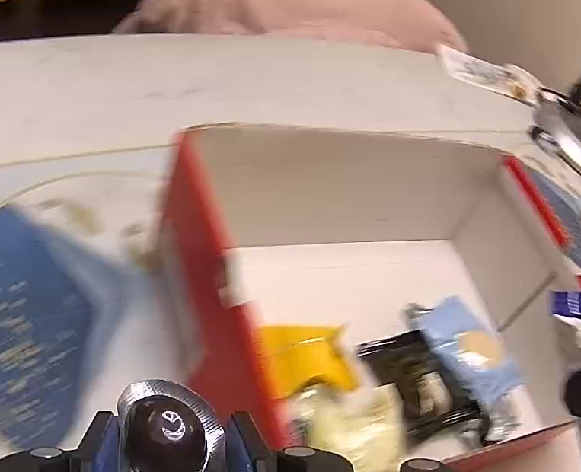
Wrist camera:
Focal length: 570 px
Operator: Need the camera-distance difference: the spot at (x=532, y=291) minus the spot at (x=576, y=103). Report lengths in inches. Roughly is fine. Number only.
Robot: -14
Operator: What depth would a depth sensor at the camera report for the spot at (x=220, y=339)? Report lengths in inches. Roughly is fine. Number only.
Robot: 11
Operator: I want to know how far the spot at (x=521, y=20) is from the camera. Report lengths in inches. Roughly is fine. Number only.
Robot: 40
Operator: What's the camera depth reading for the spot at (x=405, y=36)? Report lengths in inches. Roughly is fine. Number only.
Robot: 33
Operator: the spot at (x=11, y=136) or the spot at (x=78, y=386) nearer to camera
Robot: spot at (x=78, y=386)
